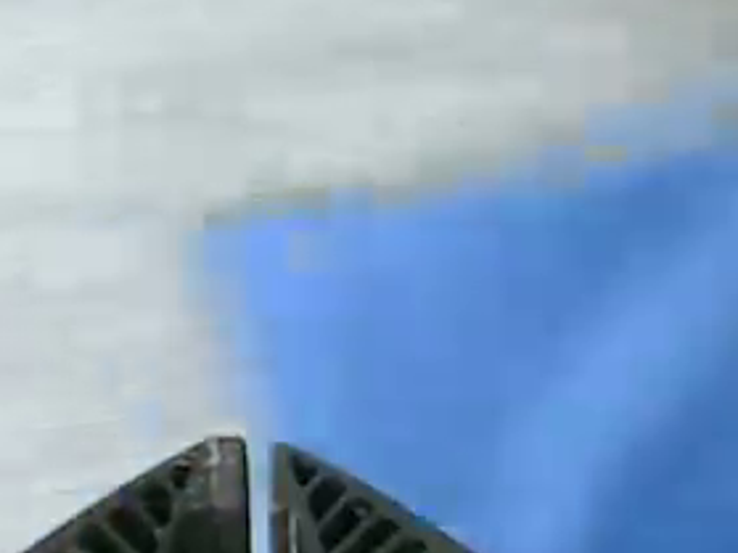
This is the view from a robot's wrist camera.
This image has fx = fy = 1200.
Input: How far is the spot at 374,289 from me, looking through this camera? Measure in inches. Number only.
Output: 10.4
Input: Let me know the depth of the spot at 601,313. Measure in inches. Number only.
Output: 10.5
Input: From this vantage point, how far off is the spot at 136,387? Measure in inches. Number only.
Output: 10.4
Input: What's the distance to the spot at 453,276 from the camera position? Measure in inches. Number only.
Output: 10.5
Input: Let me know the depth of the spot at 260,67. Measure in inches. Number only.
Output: 10.3
